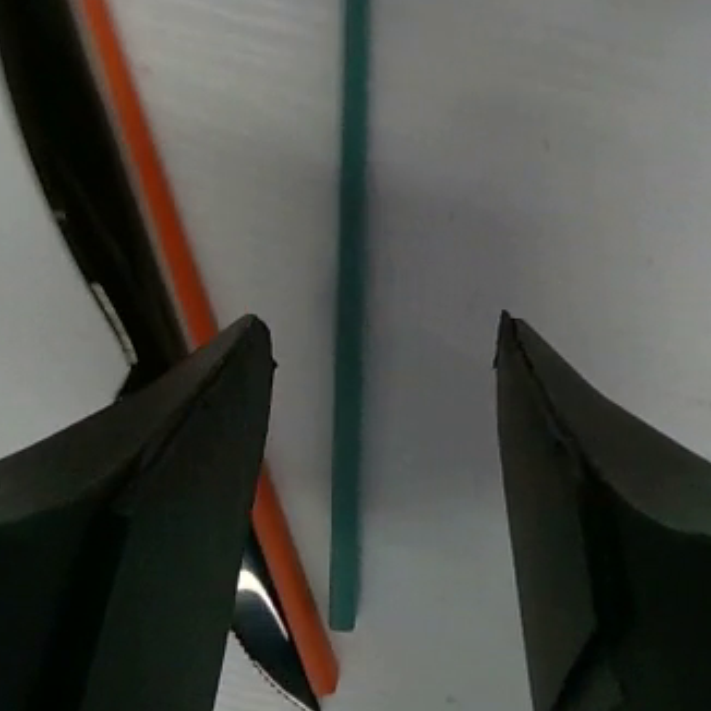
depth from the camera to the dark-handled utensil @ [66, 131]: 164 millimeters
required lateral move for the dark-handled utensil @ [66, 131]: left
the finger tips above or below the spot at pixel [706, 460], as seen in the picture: above
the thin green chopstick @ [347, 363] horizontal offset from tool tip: 10 millimeters left
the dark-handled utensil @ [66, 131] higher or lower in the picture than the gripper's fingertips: higher
